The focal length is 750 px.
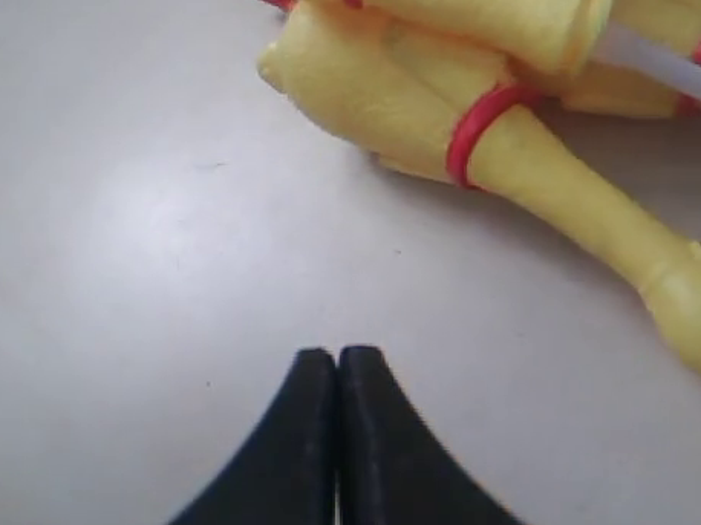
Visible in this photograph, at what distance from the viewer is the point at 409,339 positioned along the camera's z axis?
34.7cm

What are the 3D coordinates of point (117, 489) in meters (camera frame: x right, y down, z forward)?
(-0.109, 0.105, 0.364)

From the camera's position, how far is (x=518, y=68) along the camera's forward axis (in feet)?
1.02

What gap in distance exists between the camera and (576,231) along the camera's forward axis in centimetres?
30.0

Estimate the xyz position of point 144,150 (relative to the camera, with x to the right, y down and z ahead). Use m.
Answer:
(-0.126, -0.068, 0.457)

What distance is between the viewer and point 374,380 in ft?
0.34

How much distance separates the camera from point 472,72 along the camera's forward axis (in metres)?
0.31

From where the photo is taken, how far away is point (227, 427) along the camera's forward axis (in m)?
0.36

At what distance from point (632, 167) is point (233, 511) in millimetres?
313

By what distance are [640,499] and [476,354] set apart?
0.270 ft

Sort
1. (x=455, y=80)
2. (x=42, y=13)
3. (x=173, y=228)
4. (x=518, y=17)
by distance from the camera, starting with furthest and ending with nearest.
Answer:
1. (x=42, y=13)
2. (x=173, y=228)
3. (x=455, y=80)
4. (x=518, y=17)

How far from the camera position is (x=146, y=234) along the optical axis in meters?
0.43

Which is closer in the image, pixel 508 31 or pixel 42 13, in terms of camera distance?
pixel 508 31

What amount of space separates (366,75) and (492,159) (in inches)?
2.62

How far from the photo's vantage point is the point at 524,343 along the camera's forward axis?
0.33 metres

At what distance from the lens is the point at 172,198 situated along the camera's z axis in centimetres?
43.3

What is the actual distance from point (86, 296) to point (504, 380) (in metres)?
0.23

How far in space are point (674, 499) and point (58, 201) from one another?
0.37 meters

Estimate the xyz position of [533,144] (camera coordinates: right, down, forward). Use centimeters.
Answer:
(7.4, -4.8, 30.4)

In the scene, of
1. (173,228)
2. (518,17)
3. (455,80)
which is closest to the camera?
(518,17)

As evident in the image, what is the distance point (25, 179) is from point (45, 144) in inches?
1.07

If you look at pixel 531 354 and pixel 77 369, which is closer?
pixel 531 354

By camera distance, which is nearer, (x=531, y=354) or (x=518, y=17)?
(x=518, y=17)
